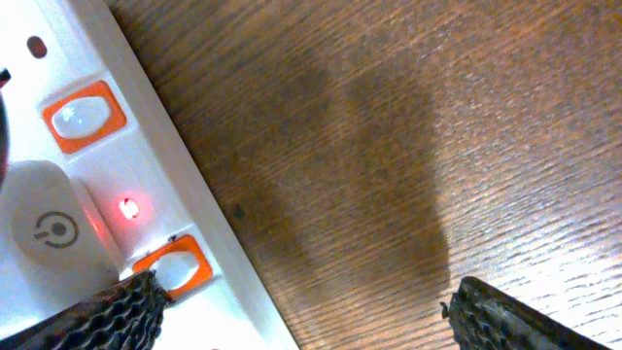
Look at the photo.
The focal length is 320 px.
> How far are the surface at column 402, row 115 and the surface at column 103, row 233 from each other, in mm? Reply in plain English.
Going straight from the surface at column 402, row 115 to the surface at column 103, row 233 covers 97 mm.
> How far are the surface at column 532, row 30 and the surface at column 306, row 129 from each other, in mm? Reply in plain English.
Going straight from the surface at column 532, row 30 to the surface at column 306, row 129 covers 71 mm.
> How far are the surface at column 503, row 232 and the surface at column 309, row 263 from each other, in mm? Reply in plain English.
Going straight from the surface at column 503, row 232 to the surface at column 309, row 263 covers 65 mm.
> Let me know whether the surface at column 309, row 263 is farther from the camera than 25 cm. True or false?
false
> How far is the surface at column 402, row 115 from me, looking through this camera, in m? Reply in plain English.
In this image, the depth of the surface at column 402, row 115 is roughly 0.100 m.
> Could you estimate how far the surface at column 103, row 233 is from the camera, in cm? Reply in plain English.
From where the picture was taken, the surface at column 103, row 233 is about 9.0 cm away.
